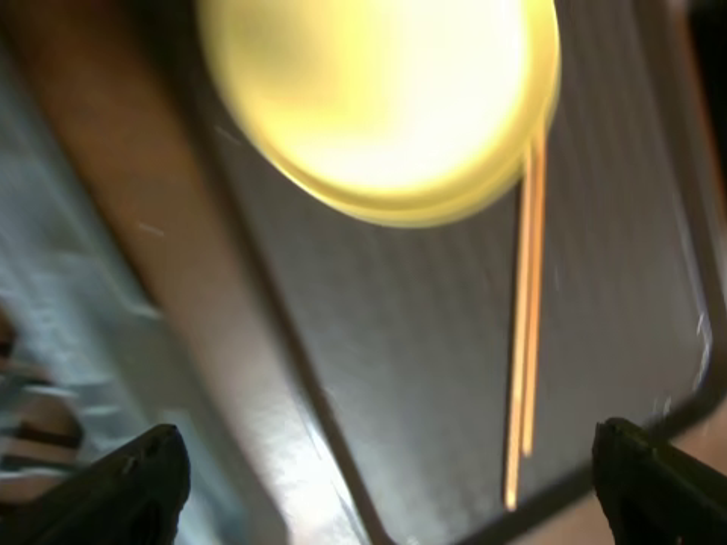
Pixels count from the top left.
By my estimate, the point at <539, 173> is 29.9 cm from the camera.
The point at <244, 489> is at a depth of 26.9 cm.
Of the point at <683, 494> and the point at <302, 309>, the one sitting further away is the point at <302, 309>.
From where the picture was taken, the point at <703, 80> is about 32.1 cm away.
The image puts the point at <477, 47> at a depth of 27.6 cm.
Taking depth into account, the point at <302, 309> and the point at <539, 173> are 16.6 cm apart.
